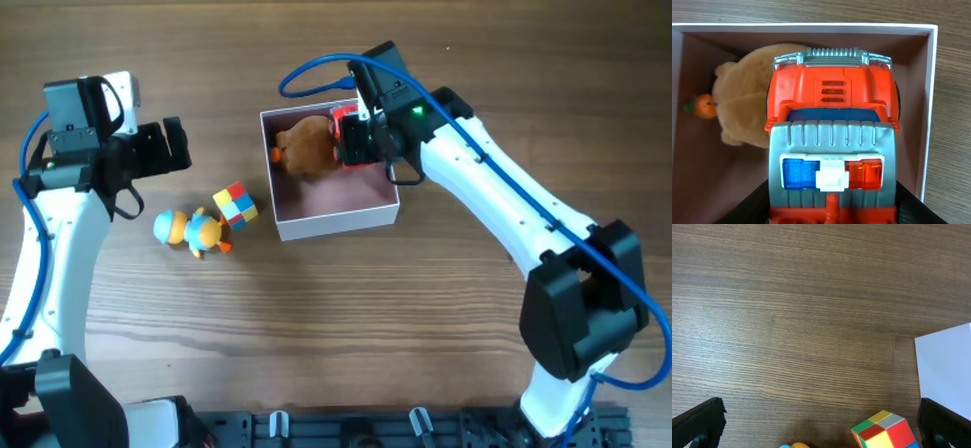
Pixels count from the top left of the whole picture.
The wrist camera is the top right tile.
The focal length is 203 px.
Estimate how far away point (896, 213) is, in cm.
7.2
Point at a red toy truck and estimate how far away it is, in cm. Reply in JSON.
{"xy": [829, 118], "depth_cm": 7.5}
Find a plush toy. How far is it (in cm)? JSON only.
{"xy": [737, 106], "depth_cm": 15.7}
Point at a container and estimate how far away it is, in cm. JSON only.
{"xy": [672, 155], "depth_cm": 16.0}
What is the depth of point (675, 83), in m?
0.16
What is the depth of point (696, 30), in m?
0.15
